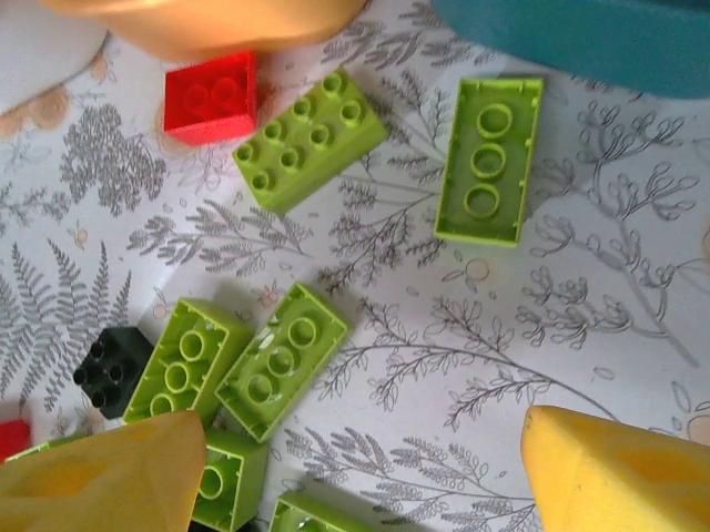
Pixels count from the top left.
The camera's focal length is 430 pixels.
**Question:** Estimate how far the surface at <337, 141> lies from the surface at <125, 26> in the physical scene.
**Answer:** Approx. 106 millimeters.

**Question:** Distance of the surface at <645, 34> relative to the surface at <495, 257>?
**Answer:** Approx. 85 millimeters.

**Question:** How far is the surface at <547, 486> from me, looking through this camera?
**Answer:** Approx. 83 millimeters.

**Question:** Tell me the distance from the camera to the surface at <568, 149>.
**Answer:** Approx. 169 millimeters.

